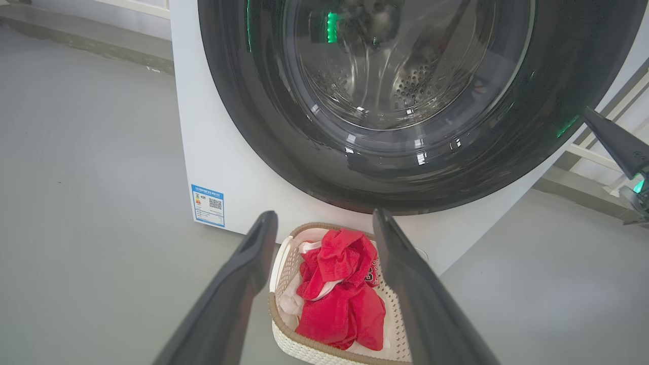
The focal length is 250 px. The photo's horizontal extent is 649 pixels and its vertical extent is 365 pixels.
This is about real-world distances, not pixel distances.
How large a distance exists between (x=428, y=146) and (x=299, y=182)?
21.9 centimetres

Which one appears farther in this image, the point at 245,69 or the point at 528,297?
the point at 528,297

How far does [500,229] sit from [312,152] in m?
0.90

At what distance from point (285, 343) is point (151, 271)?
0.33 metres

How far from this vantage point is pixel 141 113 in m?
0.90

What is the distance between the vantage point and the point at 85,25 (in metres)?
1.11

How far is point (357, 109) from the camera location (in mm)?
399

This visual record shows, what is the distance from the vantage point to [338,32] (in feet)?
1.11

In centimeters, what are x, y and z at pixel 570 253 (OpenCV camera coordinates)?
(96.6, 23.1, 93.5)

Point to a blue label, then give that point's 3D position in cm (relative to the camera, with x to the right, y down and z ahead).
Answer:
[207, 206], at (-26.6, 2.4, 54.7)

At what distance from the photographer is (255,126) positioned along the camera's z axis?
0.37 metres

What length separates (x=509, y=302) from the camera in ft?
2.22

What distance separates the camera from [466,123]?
365mm

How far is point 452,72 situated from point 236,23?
0.968 feet

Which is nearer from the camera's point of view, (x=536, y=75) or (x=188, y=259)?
(x=536, y=75)

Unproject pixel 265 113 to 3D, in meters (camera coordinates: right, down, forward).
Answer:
(-0.089, -0.121, 0.361)

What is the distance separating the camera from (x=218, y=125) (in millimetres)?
414

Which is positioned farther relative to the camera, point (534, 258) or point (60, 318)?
point (534, 258)
